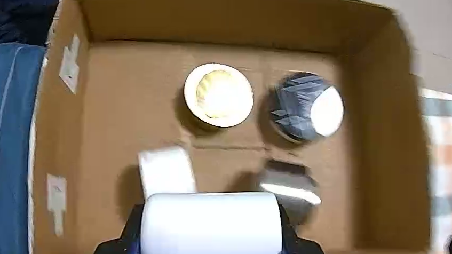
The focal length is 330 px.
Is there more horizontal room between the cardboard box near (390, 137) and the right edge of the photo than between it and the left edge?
no
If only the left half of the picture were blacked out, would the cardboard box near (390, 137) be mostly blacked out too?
no
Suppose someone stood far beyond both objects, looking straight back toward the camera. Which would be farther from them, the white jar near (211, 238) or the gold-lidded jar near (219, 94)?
the white jar
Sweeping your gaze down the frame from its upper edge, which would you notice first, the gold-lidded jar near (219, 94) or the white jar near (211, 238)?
the gold-lidded jar
